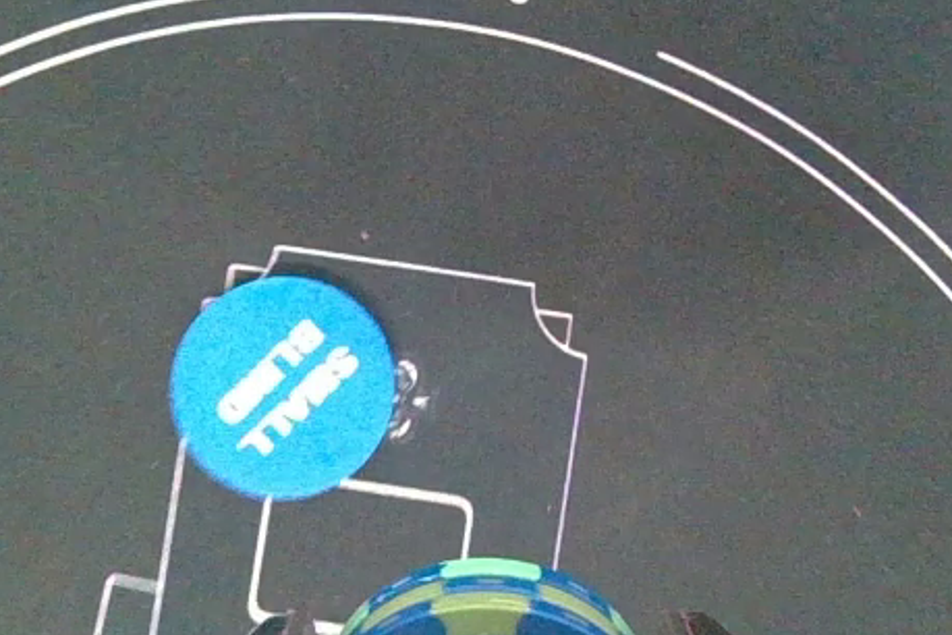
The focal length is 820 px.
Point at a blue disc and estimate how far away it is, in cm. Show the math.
Pixel: (281, 384)
Endpoints: (171, 388), (395, 388)
Size in the image = 395 - 171 = 224 px
Real size ~ 5.0 cm
Distance from the camera = focal length * real size / size in the image = 820 * 5.0 / 224 = 18.3 cm
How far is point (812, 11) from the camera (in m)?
0.185
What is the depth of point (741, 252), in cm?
18.3
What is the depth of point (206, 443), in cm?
17.9
